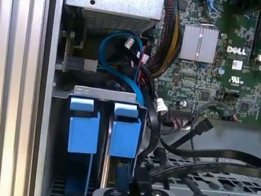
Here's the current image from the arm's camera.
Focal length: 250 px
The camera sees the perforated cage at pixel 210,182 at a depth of 28.5 cm.
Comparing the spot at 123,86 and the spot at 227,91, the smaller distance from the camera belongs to the spot at 123,86.
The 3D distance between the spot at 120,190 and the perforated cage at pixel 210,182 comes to 19.7 cm.
